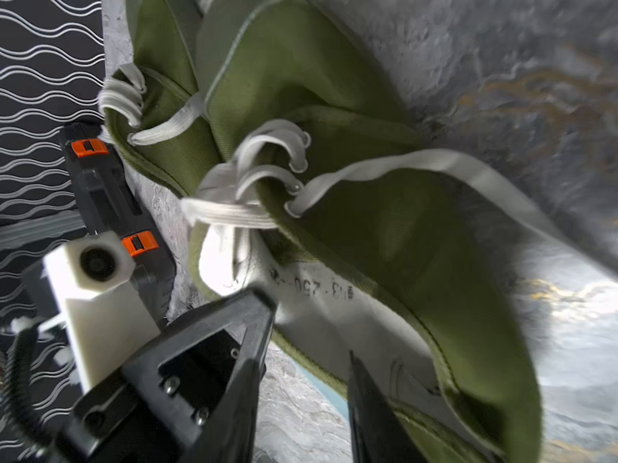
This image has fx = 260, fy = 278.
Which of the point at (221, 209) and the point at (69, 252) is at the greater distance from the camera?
point at (69, 252)
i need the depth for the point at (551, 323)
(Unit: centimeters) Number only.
12.0
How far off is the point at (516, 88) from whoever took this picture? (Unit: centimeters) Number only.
10.3
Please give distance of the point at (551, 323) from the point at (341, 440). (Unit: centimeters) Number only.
23.5
